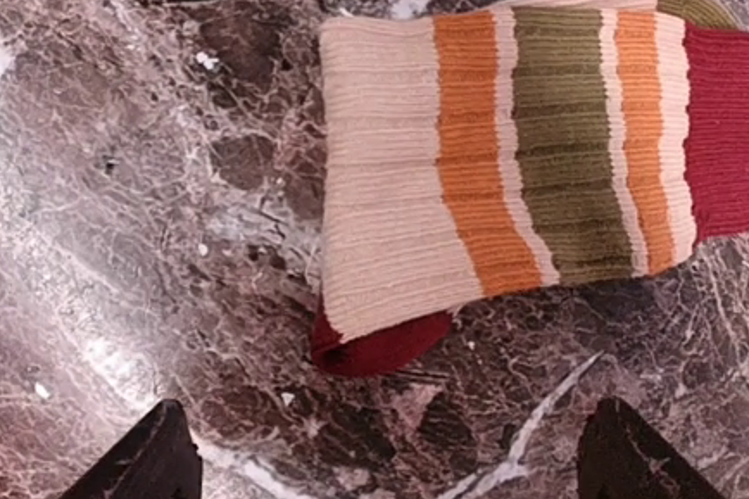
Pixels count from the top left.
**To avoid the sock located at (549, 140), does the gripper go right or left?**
left

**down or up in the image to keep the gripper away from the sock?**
down

